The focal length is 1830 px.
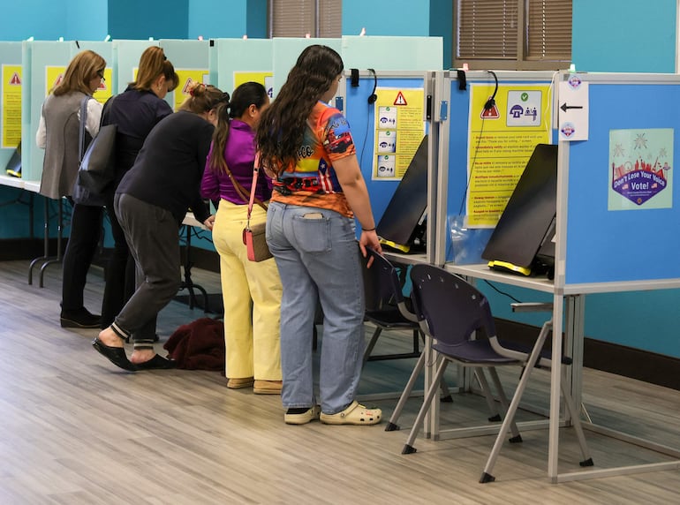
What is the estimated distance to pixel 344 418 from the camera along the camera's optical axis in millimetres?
7098

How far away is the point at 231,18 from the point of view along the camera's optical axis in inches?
531

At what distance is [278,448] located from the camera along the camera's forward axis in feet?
21.7

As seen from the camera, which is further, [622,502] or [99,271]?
[99,271]

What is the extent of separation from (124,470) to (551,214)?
1687mm

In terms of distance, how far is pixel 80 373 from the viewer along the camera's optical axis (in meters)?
8.43

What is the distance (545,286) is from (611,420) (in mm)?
1598

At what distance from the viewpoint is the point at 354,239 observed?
22.8ft

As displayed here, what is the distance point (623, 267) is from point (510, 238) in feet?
1.58

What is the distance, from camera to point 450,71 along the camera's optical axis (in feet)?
21.5

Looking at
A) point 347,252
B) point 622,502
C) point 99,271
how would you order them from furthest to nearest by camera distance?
point 99,271, point 347,252, point 622,502

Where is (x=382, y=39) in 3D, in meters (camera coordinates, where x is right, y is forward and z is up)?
(0.20, 8.61, 1.00)

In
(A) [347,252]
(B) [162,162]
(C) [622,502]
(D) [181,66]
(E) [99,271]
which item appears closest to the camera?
(C) [622,502]

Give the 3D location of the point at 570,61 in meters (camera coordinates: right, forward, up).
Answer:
(1.19, 9.39, 0.98)

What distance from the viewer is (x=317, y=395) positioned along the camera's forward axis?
7879 millimetres

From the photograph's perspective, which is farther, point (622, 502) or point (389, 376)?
point (389, 376)

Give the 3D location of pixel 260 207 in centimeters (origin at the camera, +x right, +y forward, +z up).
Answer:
(-33, 752, 19)

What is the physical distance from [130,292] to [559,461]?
12.6ft

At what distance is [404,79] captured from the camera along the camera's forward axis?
24.4 ft

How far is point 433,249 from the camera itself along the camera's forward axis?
22.1 ft

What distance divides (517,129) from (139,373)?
8.47 feet

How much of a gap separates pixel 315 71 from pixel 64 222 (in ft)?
26.4

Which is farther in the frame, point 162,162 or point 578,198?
point 162,162
